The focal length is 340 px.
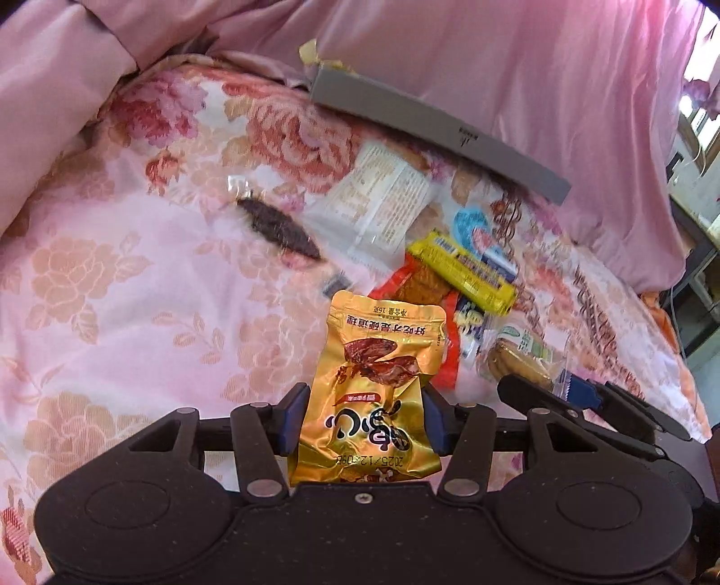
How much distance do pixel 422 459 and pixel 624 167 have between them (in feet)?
2.560

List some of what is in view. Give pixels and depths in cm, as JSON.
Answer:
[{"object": "flowered pink bedspread", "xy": [113, 293], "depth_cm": 15.9}, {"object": "gold snack pouch", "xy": [374, 396], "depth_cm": 13.6}]

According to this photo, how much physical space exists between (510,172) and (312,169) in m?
0.222

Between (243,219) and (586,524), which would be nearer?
(586,524)

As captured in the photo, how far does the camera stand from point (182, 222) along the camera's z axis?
0.214m

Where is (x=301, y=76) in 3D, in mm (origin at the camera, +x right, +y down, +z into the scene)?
(-76, -287, 335)

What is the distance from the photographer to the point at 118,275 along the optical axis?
0.544 feet

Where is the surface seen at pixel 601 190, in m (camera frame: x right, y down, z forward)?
(0.532, -0.268, 0.579)

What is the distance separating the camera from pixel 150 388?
5.56 inches

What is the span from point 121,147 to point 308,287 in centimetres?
23.0

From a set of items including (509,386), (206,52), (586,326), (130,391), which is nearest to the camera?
(130,391)

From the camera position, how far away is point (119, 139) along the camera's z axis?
0.225m

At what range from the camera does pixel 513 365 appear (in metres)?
0.175

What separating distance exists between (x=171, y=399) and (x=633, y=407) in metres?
0.275

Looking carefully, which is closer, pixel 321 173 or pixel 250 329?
pixel 250 329

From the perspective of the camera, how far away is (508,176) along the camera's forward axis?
342 millimetres

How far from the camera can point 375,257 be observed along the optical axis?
0.280 metres

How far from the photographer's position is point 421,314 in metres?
0.157
